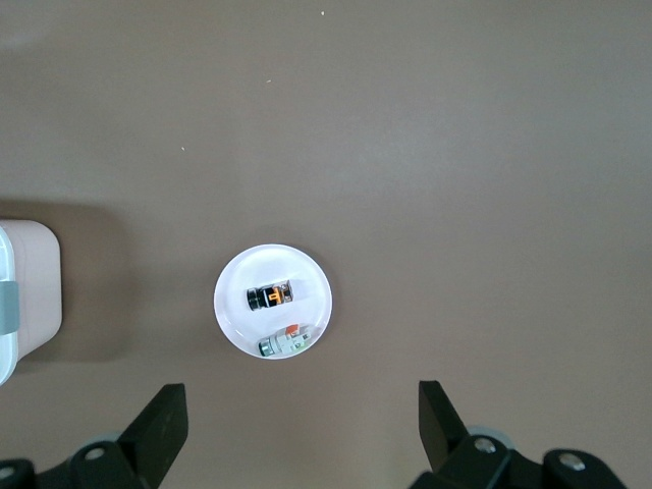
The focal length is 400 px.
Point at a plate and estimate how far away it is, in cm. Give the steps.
Location: (263, 265)
Edges: (214, 302), (331, 302)
Apparent size = 331 − 214 = 117 px
Actual size ≈ 18.4 cm
Distance = focal length × actual size / apparent size = 400 × 18.4 / 117 = 62.9 cm
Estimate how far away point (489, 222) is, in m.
0.62
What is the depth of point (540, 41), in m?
0.59
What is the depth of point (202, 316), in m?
0.64
